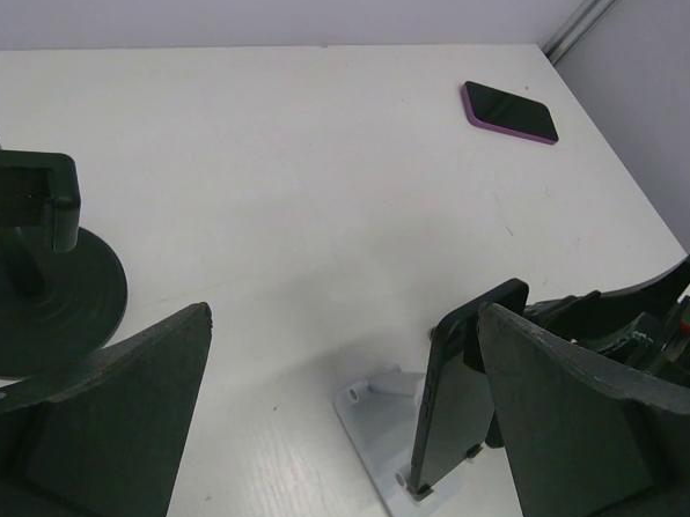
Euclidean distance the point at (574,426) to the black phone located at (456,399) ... 181 mm
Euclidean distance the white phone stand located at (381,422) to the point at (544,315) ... 147 mm
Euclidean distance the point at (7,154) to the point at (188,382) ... 106 mm
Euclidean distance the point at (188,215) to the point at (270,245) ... 72 mm
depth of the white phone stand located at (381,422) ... 351 mm
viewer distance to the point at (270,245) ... 392 mm
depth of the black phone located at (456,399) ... 258 mm
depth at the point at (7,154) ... 157 mm
